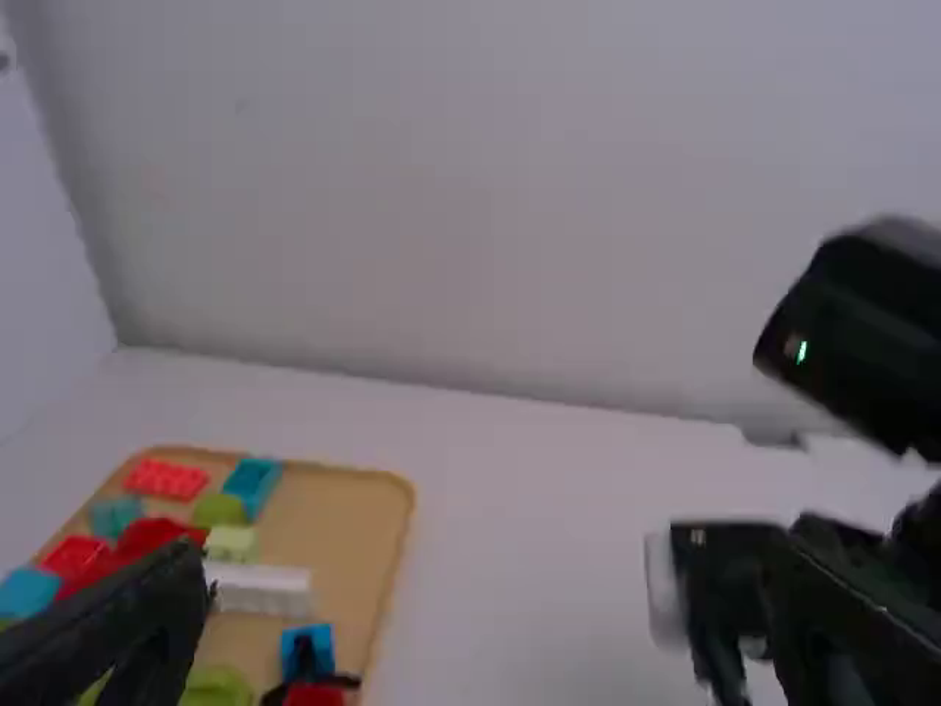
(1) How much lateral travel brings the tool tip in line with the small blue block at pixel (27,589)?
Options: left 30.6 cm | right 30.6 cm
Solution: left 30.6 cm
(2) Approach-axis distance from fingertips to the small blue block at pixel (27,589), please.
Options: 12.9 cm | 20.4 cm
Solution: 20.4 cm
